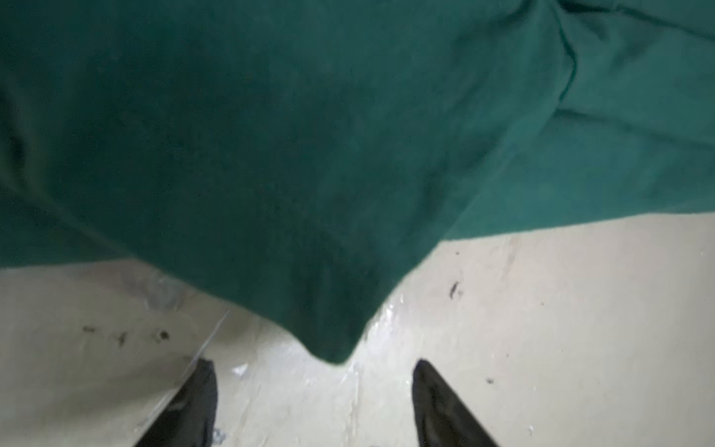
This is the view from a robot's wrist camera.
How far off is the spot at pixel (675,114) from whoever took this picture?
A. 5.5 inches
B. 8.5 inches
A
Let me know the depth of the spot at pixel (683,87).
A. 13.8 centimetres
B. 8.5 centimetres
A
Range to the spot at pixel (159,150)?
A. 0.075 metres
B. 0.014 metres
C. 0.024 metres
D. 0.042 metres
A
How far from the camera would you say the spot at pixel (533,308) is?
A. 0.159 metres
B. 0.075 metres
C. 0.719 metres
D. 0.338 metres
A
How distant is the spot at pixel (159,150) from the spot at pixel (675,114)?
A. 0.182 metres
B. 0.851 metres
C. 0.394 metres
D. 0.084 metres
A
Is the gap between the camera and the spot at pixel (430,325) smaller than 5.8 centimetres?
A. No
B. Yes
A
